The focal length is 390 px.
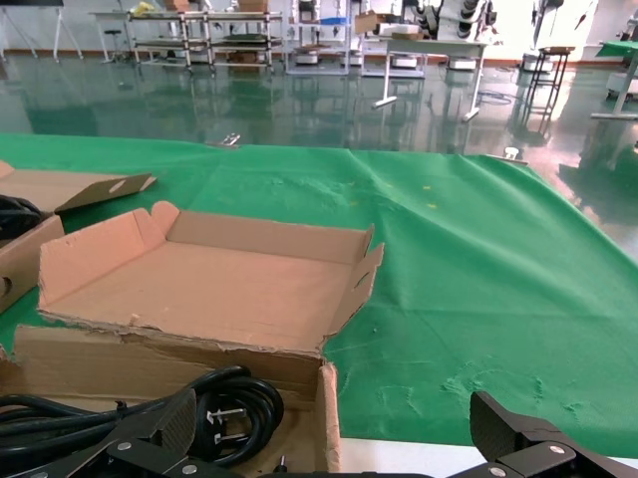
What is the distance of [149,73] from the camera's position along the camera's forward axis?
4.98 meters

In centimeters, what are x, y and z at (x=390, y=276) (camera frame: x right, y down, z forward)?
(7.0, 3.6, 39.8)

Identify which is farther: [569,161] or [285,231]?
[569,161]

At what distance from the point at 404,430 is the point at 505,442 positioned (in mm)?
152

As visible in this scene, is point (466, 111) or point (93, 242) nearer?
point (93, 242)

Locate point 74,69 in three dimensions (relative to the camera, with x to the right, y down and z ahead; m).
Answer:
(-3.229, -2.251, 5.051)

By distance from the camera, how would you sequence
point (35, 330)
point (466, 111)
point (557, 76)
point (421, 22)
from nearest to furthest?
point (35, 330), point (421, 22), point (466, 111), point (557, 76)

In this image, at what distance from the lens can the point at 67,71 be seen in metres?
4.95

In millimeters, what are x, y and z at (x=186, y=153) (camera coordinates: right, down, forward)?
(-242, -157, 702)

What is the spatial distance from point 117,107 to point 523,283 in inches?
168.27

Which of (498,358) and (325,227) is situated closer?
(498,358)

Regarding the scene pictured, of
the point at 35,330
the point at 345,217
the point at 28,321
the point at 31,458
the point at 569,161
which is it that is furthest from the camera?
the point at 569,161

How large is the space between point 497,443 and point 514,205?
1.553 ft

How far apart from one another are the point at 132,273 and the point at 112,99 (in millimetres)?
4405

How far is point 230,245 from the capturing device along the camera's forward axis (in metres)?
0.45

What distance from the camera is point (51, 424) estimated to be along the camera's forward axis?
0.23m

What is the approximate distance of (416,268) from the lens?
0.41 metres

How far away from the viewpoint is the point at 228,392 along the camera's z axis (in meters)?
0.25

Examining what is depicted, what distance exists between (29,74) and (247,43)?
2.71 m

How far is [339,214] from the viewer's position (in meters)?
0.51

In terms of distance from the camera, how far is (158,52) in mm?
5286

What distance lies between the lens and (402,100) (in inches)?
154.57

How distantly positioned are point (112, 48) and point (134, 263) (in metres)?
6.14
